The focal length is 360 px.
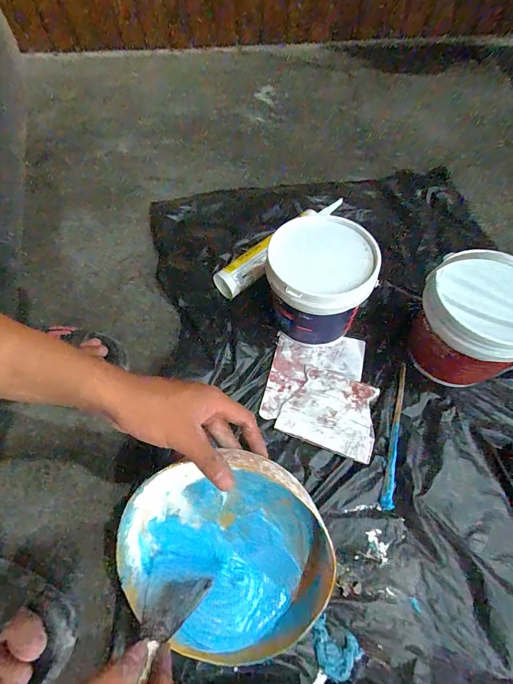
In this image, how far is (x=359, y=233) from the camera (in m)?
0.471

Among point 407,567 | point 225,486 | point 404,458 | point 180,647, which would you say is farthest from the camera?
point 404,458

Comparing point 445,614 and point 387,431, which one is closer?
point 445,614

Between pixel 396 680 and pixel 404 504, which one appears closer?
pixel 396 680

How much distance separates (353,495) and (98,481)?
0.321 meters

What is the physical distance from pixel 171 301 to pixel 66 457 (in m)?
0.281

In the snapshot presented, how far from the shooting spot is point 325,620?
370mm

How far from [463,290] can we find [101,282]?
22.06 inches

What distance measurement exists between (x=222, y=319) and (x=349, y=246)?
22.5 cm

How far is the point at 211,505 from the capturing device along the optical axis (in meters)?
0.369

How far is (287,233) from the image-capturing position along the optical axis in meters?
0.486

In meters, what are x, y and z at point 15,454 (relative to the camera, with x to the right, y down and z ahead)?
(-0.326, 0.152, 0.481)

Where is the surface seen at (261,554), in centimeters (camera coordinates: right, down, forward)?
(0.5, 21.8, 36.5)

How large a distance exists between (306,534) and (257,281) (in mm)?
367

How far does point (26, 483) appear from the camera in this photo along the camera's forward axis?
0.461 meters

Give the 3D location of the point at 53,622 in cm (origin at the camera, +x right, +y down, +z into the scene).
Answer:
(-20.7, 28.6, 36.3)

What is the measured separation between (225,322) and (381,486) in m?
0.319

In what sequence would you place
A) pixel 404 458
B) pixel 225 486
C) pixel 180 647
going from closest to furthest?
pixel 225 486 < pixel 180 647 < pixel 404 458

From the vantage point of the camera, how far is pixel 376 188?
630 millimetres

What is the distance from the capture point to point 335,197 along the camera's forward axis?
2.238ft

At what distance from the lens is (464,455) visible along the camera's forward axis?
444 millimetres

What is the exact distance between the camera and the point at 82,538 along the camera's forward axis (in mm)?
425
